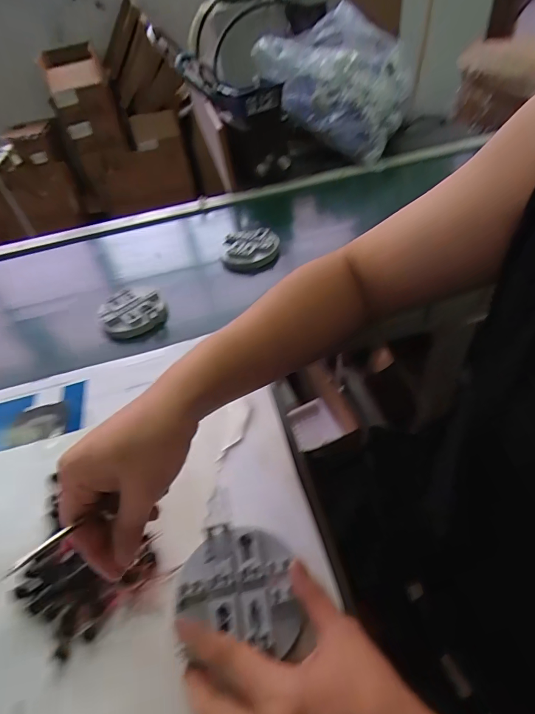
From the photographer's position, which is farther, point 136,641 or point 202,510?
point 202,510

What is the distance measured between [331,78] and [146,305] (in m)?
0.674

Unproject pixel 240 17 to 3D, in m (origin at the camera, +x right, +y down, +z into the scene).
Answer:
(-0.071, -0.886, 1.023)

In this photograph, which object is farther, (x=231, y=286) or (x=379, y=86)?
(x=231, y=286)

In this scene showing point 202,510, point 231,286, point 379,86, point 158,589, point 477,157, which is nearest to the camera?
point 477,157

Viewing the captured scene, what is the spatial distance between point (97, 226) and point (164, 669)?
2.557 ft

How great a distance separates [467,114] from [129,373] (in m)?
1.256

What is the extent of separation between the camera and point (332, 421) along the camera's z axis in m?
1.006

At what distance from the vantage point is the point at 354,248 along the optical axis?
37.6 centimetres

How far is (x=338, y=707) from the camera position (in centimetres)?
21.9

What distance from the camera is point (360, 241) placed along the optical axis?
0.383 m

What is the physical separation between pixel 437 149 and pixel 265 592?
971 millimetres

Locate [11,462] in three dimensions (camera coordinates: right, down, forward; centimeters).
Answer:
(-28.5, 11.7, 43.5)

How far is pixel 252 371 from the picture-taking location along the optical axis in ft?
1.086

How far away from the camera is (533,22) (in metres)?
1.330

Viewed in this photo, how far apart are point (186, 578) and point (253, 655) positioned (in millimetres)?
93

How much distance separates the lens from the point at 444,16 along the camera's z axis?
3.774ft

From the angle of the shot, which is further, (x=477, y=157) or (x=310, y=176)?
(x=310, y=176)

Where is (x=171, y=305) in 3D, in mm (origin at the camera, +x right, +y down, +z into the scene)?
(-249, -134, 1020)

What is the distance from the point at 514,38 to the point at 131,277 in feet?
5.058

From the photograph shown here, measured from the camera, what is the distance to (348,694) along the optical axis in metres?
0.224

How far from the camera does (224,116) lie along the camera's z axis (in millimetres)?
913

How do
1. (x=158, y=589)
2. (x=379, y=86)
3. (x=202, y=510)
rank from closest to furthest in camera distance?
(x=158, y=589)
(x=202, y=510)
(x=379, y=86)
